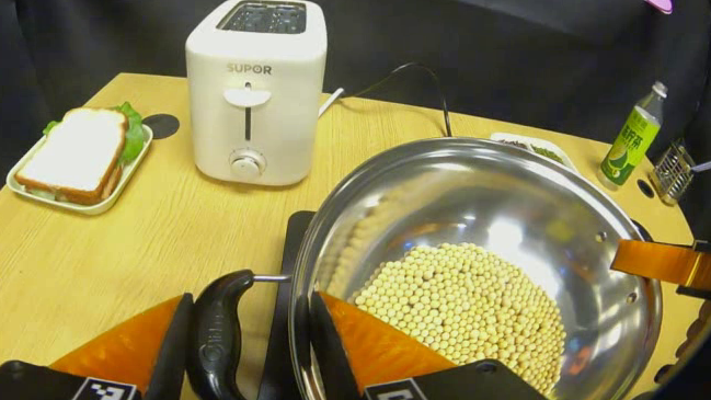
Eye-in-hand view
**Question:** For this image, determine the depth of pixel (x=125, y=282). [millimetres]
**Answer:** It's about 217 millimetres away.

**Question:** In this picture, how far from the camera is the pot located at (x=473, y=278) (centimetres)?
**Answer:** 23.8 centimetres or so.

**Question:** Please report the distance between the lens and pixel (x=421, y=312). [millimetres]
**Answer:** Roughly 210 millimetres.

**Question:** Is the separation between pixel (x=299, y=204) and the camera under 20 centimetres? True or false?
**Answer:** False.

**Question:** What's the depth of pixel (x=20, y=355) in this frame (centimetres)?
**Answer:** The camera is 13.8 centimetres from pixel (x=20, y=355).

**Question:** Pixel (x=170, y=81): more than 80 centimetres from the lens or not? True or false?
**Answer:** False.

